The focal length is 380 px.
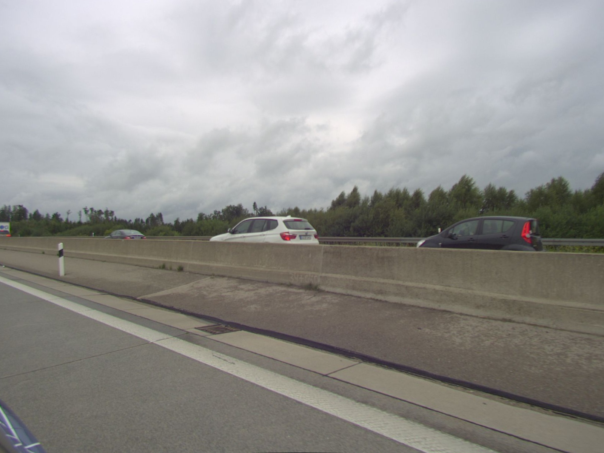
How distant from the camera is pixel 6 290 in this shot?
10.2 meters

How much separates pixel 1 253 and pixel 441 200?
47817 mm

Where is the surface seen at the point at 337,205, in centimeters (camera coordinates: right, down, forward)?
(629, -371, 6705)

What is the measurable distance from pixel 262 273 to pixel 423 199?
176 feet

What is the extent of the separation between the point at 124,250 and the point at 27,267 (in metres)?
6.21

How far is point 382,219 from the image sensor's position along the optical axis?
52.0 m

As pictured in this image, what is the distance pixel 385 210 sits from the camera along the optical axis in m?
52.8

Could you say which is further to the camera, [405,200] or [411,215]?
[405,200]

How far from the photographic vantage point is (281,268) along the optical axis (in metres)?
8.49

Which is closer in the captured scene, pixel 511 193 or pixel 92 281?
pixel 92 281

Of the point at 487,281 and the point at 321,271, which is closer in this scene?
the point at 487,281

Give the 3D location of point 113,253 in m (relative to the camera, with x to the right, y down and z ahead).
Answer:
(-7.43, 1.02, 14.79)

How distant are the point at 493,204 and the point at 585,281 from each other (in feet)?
180

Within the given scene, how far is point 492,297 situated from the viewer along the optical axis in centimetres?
532

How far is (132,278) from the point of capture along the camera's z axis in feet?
36.5

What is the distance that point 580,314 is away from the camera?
15.2 feet

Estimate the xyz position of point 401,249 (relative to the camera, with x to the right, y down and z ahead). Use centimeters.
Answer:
(172, 39, 648)

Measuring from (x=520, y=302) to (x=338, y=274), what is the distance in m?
3.19

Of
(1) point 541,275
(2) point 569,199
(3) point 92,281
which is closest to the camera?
(1) point 541,275

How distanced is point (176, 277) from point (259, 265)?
3139mm

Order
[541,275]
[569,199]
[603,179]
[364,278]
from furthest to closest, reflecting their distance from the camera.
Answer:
1. [569,199]
2. [603,179]
3. [364,278]
4. [541,275]

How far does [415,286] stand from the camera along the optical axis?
6.22 meters

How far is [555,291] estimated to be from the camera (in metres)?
4.85
